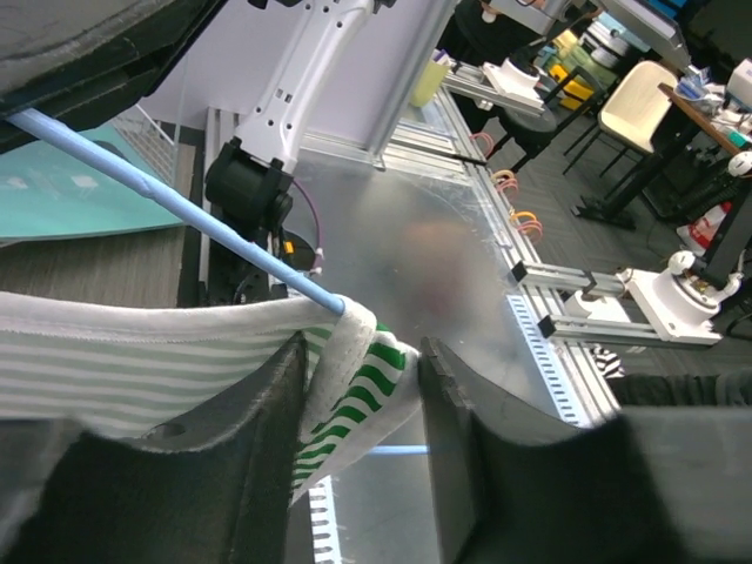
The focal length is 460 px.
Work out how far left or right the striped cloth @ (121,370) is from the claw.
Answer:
6.9 centimeters to the left.
